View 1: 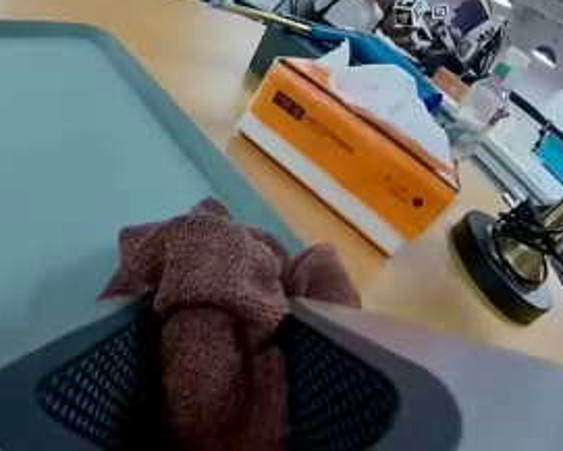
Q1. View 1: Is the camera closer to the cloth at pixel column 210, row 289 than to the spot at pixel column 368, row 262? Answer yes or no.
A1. Yes

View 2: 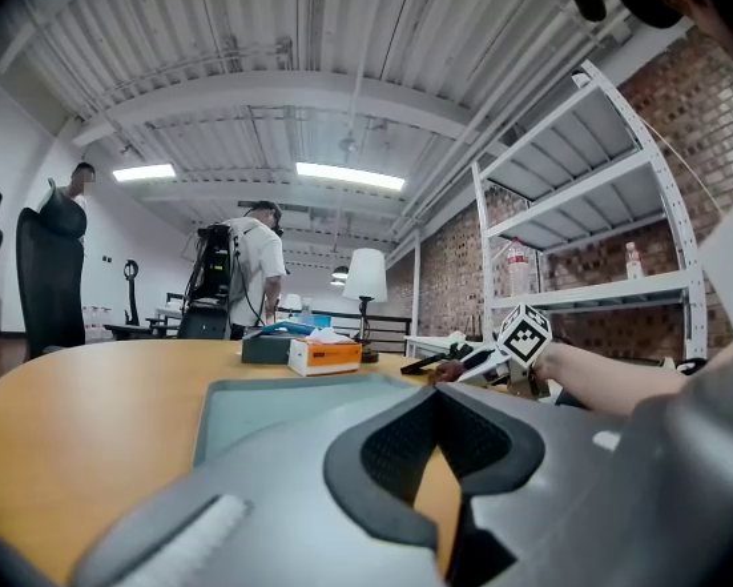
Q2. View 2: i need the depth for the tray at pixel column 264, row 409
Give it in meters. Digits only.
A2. 0.236

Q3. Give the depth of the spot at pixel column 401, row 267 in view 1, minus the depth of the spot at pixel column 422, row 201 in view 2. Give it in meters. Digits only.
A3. -2.752

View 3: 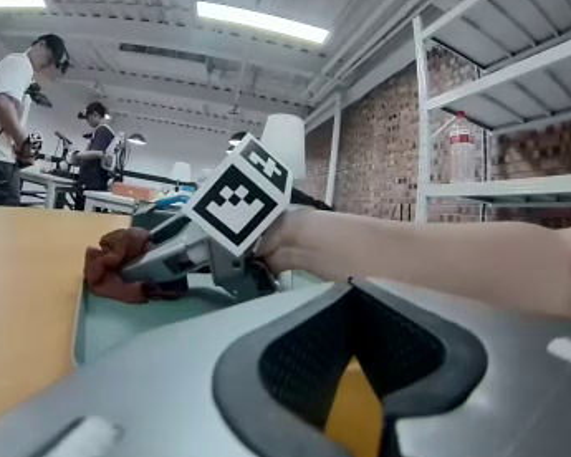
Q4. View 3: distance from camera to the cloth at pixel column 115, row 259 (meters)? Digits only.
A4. 0.231

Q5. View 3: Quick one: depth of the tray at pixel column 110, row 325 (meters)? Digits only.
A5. 0.189

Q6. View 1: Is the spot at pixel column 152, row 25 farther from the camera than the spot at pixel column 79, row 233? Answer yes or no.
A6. Yes

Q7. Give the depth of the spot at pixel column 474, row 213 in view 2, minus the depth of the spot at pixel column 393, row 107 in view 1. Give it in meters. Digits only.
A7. 2.082

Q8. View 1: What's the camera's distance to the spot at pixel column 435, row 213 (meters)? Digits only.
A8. 0.200

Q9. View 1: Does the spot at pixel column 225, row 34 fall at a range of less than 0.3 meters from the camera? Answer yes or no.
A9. No

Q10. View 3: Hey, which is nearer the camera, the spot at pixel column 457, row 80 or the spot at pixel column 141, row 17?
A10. spot at pixel column 457, row 80

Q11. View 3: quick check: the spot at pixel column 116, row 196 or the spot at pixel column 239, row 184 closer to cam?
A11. spot at pixel column 239, row 184

